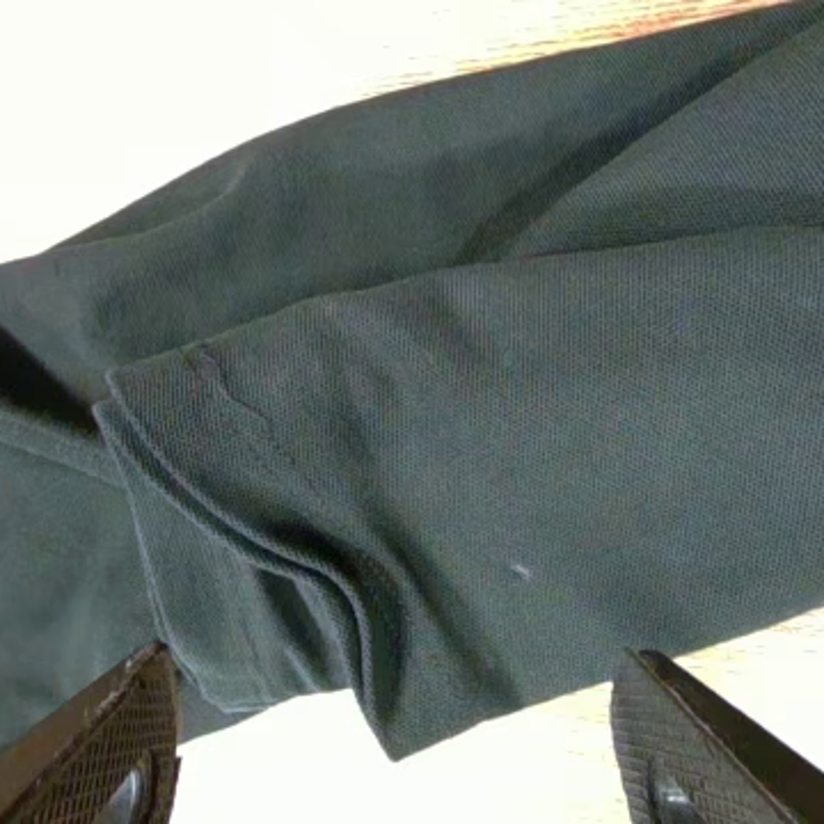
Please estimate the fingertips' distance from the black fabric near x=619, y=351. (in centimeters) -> 10.0 centimeters.
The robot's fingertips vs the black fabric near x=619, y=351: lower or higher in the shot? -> Lower.
